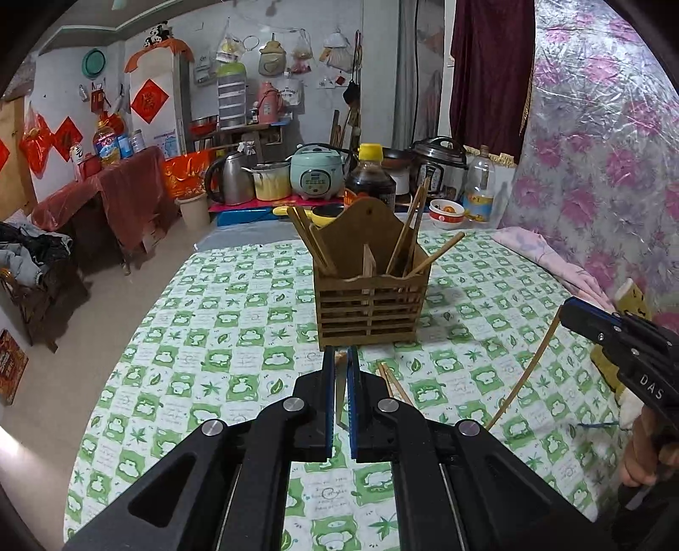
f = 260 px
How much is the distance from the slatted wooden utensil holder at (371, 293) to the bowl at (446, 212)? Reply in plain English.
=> Straight-line distance, the slatted wooden utensil holder at (371, 293) to the bowl at (446, 212): 57.0 centimeters.
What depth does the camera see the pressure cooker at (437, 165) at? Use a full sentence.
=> Looking through the camera, the pressure cooker at (437, 165) is about 90.7 centimeters away.
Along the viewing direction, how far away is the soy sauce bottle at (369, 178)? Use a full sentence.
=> The distance between the lens and the soy sauce bottle at (369, 178) is 33.0 centimeters.
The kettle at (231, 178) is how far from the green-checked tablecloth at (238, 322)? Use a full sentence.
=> The Euclidean distance from the green-checked tablecloth at (238, 322) to the kettle at (231, 178) measures 79.1 centimeters.
